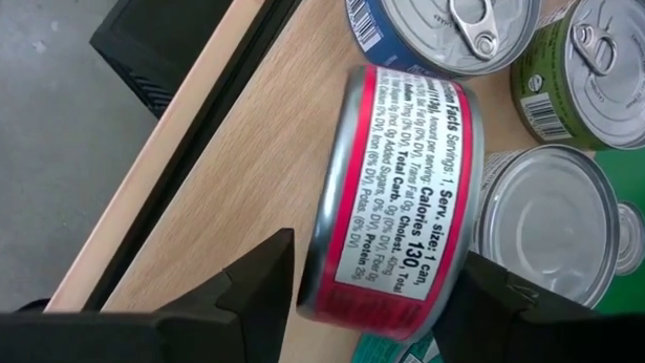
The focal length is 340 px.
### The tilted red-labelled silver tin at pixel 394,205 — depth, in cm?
~7.1 cm

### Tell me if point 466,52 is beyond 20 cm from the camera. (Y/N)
N

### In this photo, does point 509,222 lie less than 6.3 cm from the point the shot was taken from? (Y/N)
N

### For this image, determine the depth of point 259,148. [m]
~0.148 m

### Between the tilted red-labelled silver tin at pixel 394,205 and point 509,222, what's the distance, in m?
~0.102 m

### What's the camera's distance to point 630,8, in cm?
~17.1 cm

